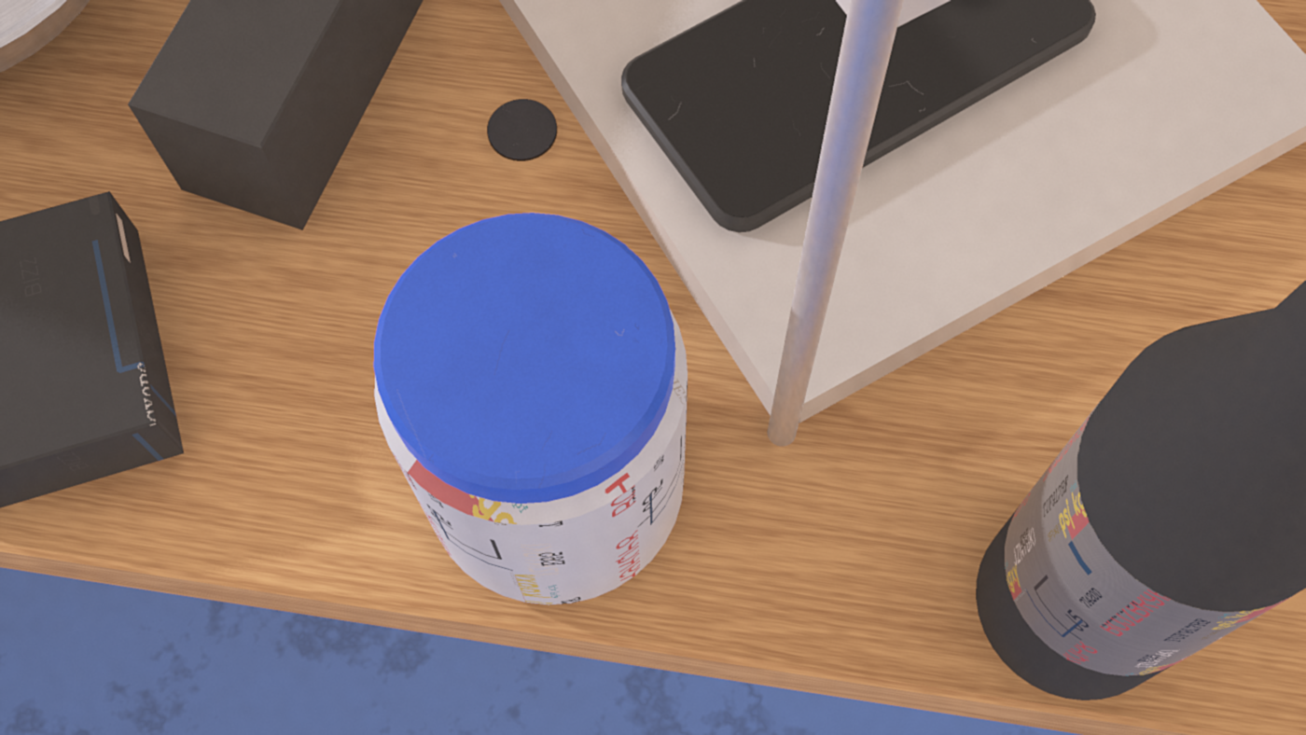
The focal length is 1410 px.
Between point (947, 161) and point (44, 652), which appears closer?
point (947, 161)

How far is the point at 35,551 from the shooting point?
17.23 inches

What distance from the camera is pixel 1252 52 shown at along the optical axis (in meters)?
0.484

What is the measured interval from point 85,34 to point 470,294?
9.90 inches

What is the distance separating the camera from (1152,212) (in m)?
0.462

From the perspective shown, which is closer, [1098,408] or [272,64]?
[1098,408]

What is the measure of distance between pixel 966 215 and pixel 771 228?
0.064 metres

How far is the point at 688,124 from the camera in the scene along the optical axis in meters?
0.465

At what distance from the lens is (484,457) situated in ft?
1.087

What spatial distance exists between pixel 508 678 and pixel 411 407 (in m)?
0.870

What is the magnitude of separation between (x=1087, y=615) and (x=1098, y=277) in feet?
0.518

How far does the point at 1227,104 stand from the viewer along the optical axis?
47.6 cm

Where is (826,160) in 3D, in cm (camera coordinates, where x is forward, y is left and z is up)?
(29.2, -3.6, 4.3)

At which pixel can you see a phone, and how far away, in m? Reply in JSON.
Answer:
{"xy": [778, 80], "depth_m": 0.471}

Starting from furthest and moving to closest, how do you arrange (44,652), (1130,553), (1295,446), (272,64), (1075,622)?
(44,652) → (272,64) → (1075,622) → (1130,553) → (1295,446)

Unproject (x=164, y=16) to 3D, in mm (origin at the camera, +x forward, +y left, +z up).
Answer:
(514, 178, 128)

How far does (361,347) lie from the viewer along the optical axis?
0.463 meters

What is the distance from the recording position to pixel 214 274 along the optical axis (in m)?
0.474
